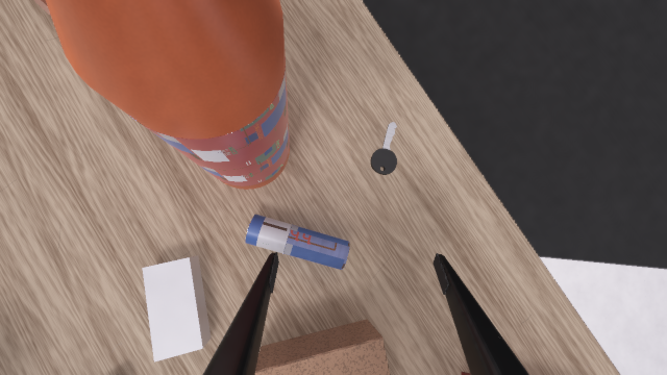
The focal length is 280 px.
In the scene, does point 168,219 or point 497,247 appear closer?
point 168,219

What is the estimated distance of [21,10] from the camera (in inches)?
8.14

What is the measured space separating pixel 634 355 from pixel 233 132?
141.3cm

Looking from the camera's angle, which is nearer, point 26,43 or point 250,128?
point 250,128

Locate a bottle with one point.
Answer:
[190,76]

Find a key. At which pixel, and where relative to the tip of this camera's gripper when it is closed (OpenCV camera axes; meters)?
(385,154), offset (0.031, -0.060, 0.094)

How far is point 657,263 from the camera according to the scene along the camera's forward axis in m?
0.498

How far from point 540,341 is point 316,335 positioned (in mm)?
180

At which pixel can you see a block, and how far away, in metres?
(176,307), 0.174 metres

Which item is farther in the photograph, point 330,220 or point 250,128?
point 330,220

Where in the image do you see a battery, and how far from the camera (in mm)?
[297,242], 187 mm

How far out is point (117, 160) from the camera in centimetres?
19.9

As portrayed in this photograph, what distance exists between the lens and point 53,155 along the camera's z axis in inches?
7.64

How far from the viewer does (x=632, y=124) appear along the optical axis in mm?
421

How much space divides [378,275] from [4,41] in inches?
12.71

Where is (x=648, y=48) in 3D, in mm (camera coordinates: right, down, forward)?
(411, -181, 364)

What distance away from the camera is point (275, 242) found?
0.611ft

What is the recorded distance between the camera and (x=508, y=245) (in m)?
0.231

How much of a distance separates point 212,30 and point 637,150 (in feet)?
2.040

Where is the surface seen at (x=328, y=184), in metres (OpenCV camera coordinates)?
(-0.004, -0.002, 0.218)

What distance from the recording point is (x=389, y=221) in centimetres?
22.0
